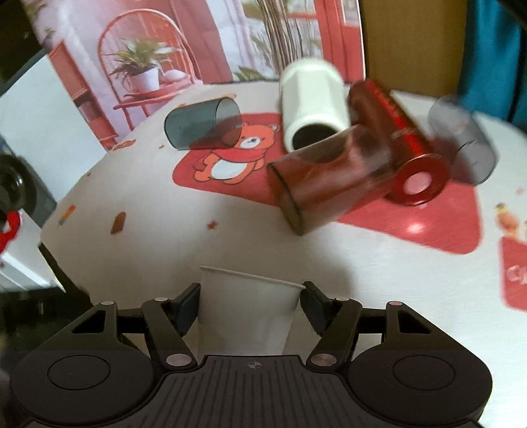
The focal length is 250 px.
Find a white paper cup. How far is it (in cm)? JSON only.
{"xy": [245, 312], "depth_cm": 11.1}
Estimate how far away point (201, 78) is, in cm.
67.3
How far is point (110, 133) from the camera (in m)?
0.958
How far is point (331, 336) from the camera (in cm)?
6.8
